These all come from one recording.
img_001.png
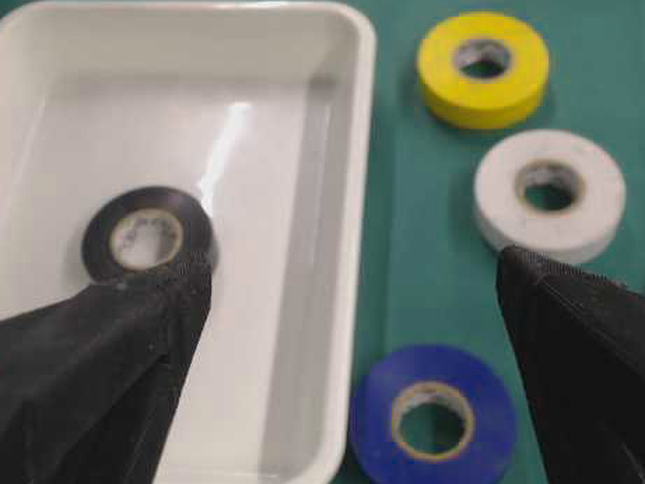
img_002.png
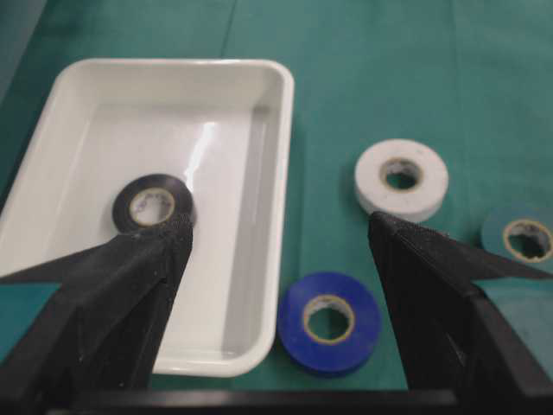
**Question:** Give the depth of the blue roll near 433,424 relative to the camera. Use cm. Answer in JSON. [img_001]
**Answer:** {"value_cm": 41.4}

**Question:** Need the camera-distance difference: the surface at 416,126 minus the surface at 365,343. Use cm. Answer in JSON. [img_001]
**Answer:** {"value_cm": 7.0}

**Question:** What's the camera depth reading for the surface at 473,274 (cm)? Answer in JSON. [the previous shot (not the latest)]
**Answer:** {"value_cm": 45.7}

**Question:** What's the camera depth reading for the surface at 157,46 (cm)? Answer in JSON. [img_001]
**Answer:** {"value_cm": 53.7}

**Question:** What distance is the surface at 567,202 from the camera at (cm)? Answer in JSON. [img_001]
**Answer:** {"value_cm": 47.5}

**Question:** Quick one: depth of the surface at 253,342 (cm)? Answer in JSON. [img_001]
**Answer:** {"value_cm": 44.6}

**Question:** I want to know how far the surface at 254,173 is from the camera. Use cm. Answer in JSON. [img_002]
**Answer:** {"value_cm": 49.7}

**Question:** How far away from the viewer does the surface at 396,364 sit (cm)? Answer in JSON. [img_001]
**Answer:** {"value_cm": 41.4}

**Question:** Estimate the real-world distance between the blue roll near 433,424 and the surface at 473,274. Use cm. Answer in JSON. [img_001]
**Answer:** {"value_cm": 8.4}

